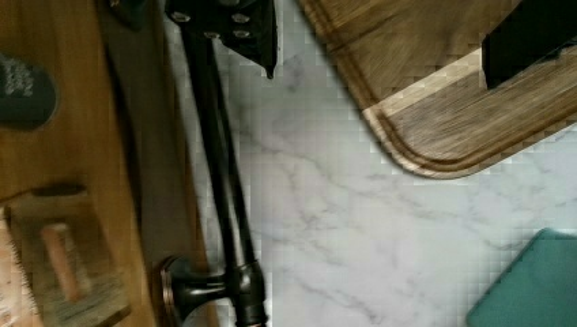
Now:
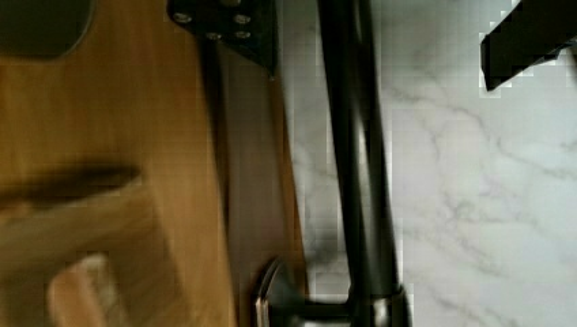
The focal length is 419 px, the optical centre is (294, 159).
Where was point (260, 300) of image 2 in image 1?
[164, 271]
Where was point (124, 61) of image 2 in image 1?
[80, 129]
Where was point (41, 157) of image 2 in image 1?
[28, 185]
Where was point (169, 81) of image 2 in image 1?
[105, 138]
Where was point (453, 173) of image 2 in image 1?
[304, 198]
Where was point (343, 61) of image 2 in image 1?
[211, 126]
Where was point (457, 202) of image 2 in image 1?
[309, 217]
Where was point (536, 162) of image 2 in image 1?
[353, 187]
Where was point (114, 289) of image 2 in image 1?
[73, 242]
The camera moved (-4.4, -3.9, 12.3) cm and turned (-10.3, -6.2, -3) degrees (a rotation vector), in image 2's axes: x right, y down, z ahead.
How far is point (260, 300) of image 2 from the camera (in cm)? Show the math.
Same point in image 1: (164, 271)
Lens distortion: small
Corrected for the turn = (164, 271) rotated by (10.3, 6.2, 3) degrees = (212, 186)
Disparity in y = 186 - 300 = -114 px
Pixels from centre = 186 - 159 = 27 px
Depth = (focal length * move down - pixels from centre * move ahead) / disparity = (419 * (-3.9) - 27 * 12.3) / (-114) = (-1634.1 - 332.1) / (-114) = -1966.2 / (-114) = 17.2 cm
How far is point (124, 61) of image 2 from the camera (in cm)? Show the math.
Same point in image 1: (80, 129)
Lens distortion: small
Corrected for the turn = (80, 129) rotated by (10.3, 6.2, 3) degrees = (133, 45)
Disparity in y = 45 - 61 = -16 px
Pixels from centre = 45 - 159 = -114 px
Depth = (focal length * move down - pixels from centre * move ahead) / disparity = (419 * (-3.9) - (-114) * 12.3) / (-16) = (-1634.1 - (-1402.2)) / (-16) = -231.9 / (-16) = 14.5 cm
